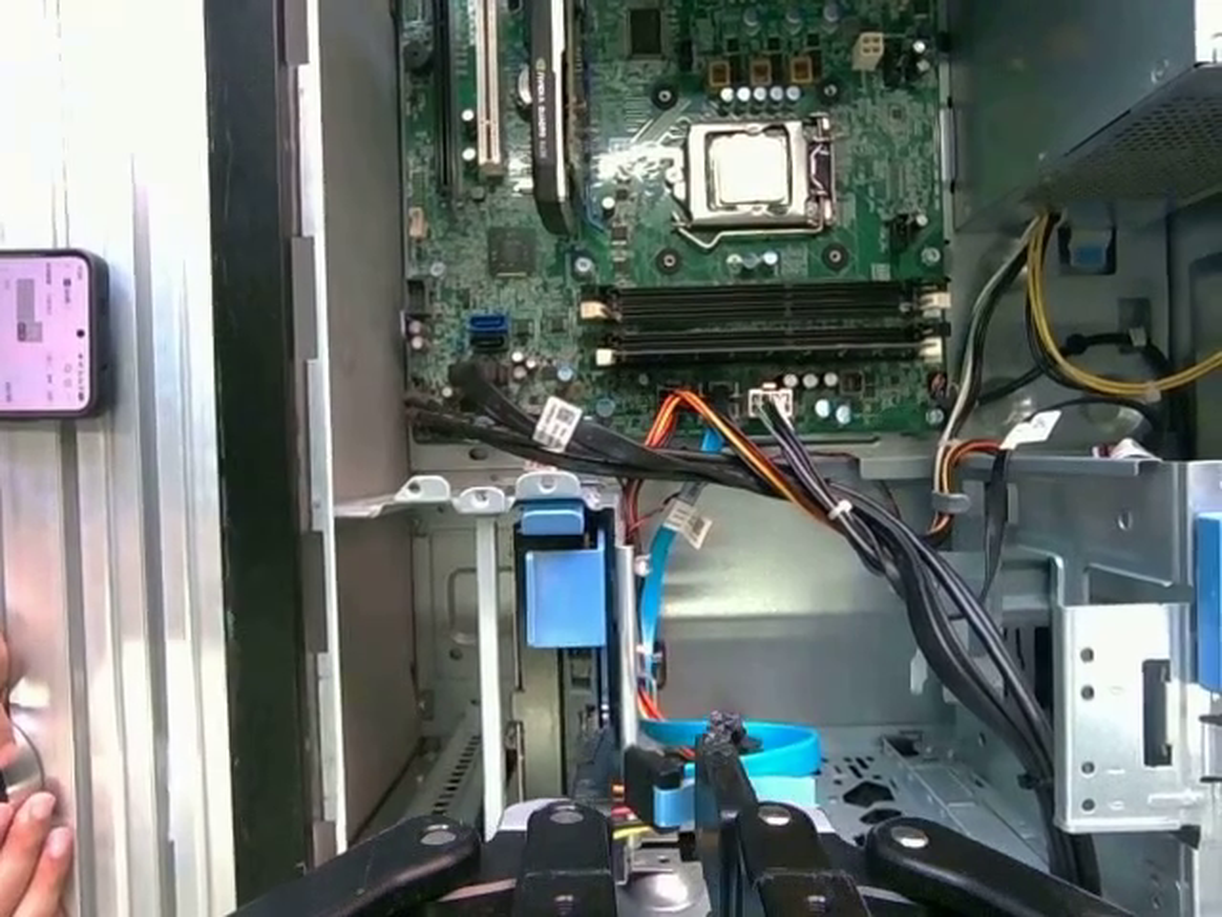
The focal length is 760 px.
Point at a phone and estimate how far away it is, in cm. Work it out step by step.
Position in the image: (48, 335)
Endpoints: (52, 251), (52, 417)
Size in the image = 417 - 251 = 166 px
Actual size ≈ 7.9 cm
Depth = focal length · actual size / size in the image = 760 · 7.9 / 166 = 36.2 cm
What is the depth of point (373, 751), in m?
0.282
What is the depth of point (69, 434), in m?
0.368
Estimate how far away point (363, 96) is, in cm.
29.8
